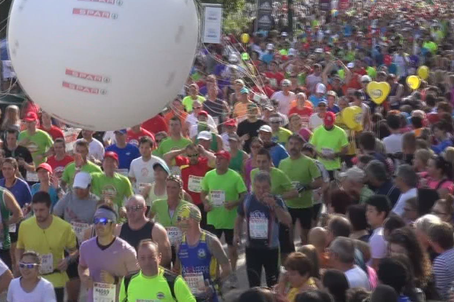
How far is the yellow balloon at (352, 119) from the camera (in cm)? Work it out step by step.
Edge pixels: (352, 105), (352, 130)
Real size ≈ 34.2 cm
Size in pixels = 130 - 105 = 25 px
Focal length ≈ 990 px
Distance = focal length * real size / size in pixels = 990 * 34.2 / 25 = 1354.3 cm
